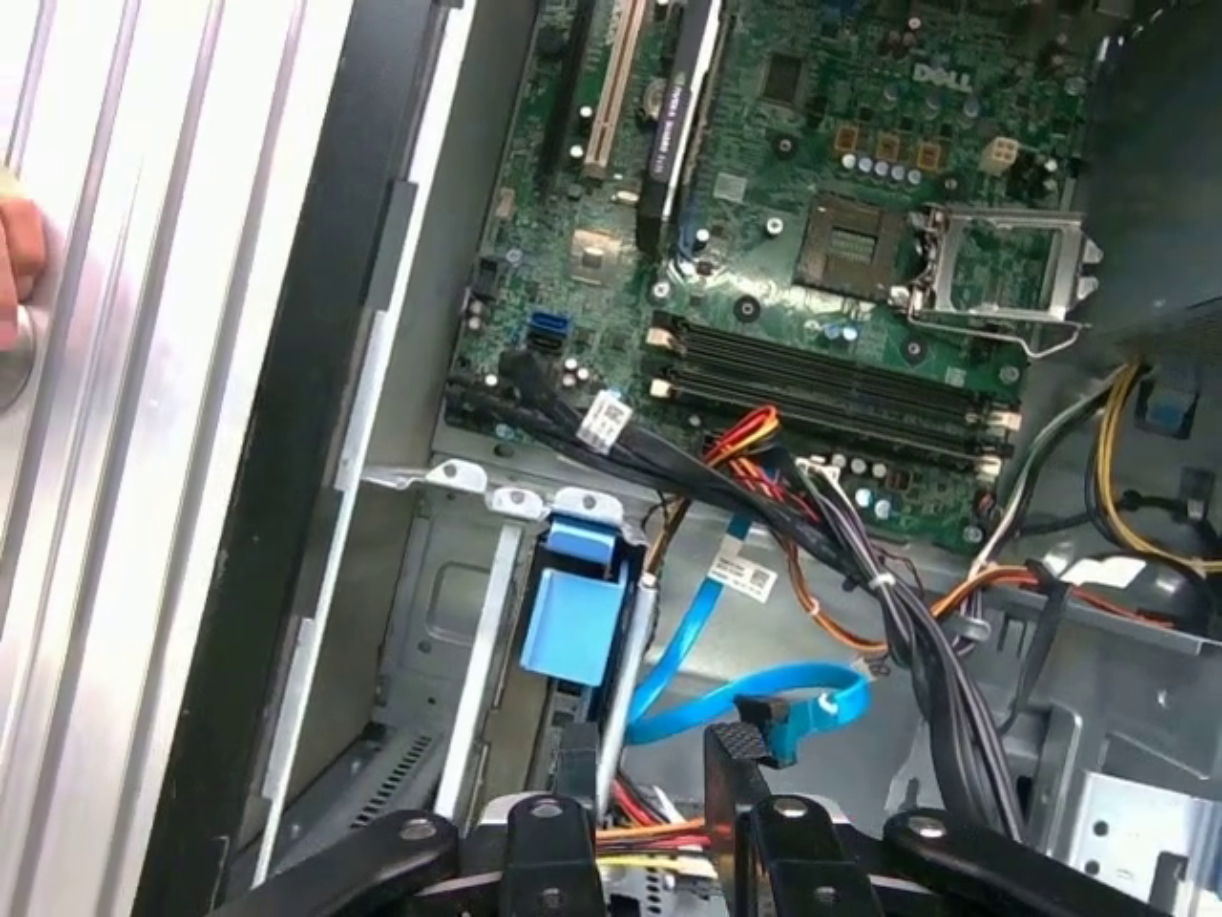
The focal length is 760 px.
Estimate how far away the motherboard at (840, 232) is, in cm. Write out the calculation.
True size: about 25.0 cm
Edges: (507, 148), (1086, 294)
Size in pixels = sqrt((1086 - 507)^2 + (294 - 148)^2) = 597 px
Distance = focal length * true size / size in pixels = 760 * 25.0 / 597 = 31.8 cm
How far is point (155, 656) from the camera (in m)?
0.353
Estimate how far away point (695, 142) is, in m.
0.262
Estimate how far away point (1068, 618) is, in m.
0.251
